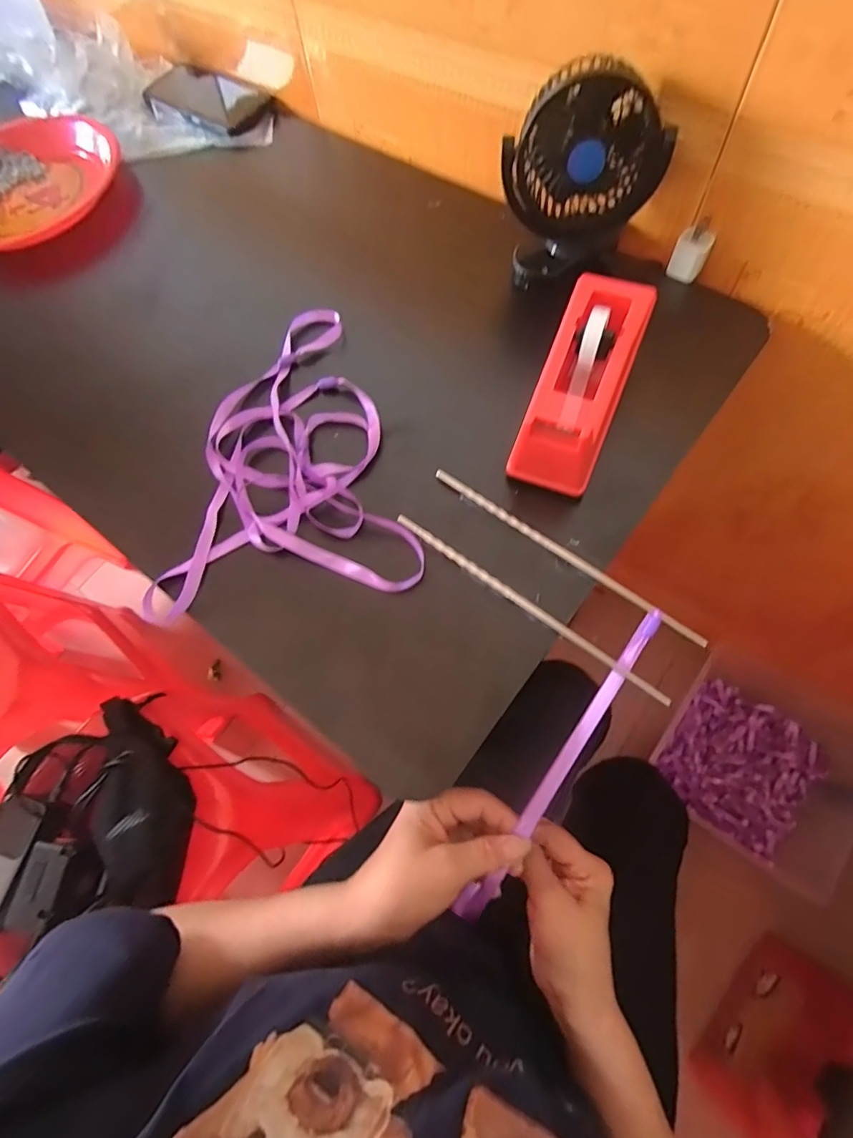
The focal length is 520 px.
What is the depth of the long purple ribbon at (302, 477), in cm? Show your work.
Edge pixels: (334, 311), (146, 619)
Real span ≈ 29.3 cm
Span in the image = √((334 - 146)² + (619 - 311)²) = 361 px
Depth = focal length × real span / span in the image = 520 × 29.3 / 361 = 42.2 cm
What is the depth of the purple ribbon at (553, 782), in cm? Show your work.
Edge pixels: (664, 614), (462, 918)
Real span ≈ 24.9 cm
Span in the image = √((664 - 462)² + (918 - 614)²) = 365 px
Depth = focal length × real span / span in the image = 520 × 24.9 / 365 = 35.5 cm
